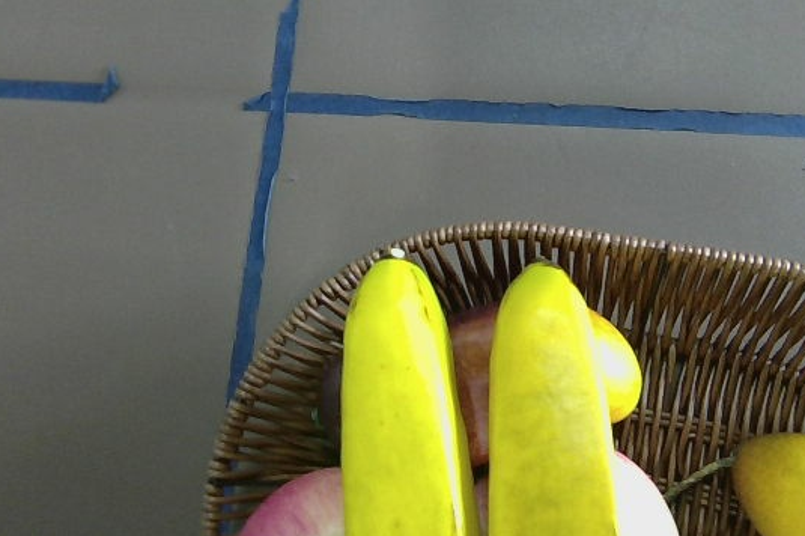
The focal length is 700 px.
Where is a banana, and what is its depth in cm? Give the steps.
Pixel: (413, 535)
Opposite edges: (342, 447), (465, 439)
Span in the image = sqrt((465 - 342)^2 + (447 - 439)^2) = 123 px
Physical span ≈ 3.7 cm
Distance = focal length * physical span / span in the image = 700 * 3.7 / 123 = 21.1 cm
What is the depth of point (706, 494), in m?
0.282
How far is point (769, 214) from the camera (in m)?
0.297
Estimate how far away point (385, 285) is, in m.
0.228
